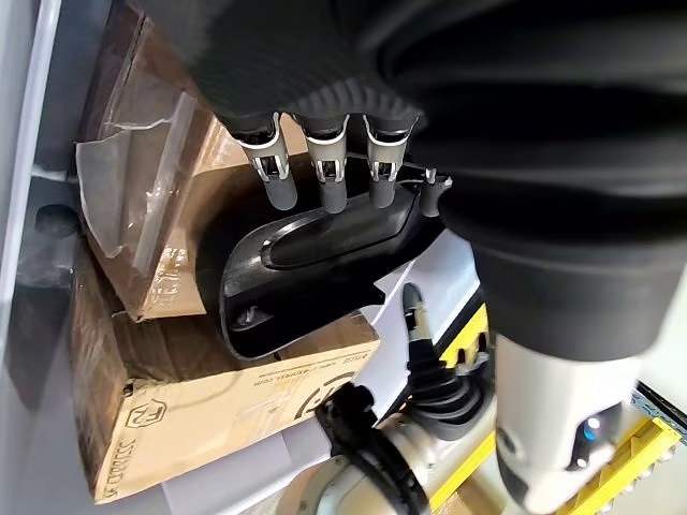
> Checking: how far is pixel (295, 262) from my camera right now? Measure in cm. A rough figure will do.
39 cm.
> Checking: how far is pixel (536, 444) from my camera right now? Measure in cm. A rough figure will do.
9 cm.
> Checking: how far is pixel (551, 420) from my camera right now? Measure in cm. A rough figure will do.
9 cm.
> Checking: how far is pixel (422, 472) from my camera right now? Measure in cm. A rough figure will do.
25 cm.
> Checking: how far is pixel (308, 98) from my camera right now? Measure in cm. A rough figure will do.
8 cm.
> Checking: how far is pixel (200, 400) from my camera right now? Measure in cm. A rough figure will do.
35 cm.
